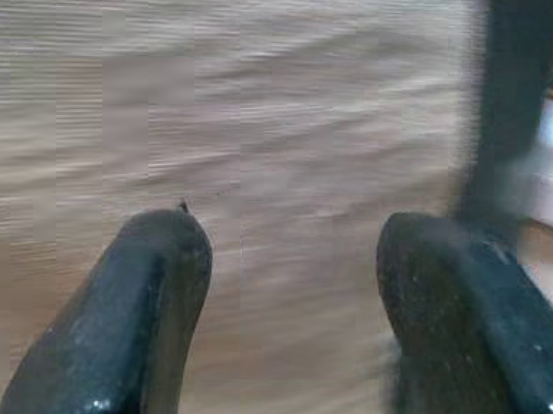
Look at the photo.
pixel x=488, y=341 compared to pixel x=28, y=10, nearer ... Pixel x=488, y=341.
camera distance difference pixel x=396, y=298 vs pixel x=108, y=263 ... 2.4 cm.
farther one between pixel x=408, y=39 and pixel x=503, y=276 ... Pixel x=408, y=39.
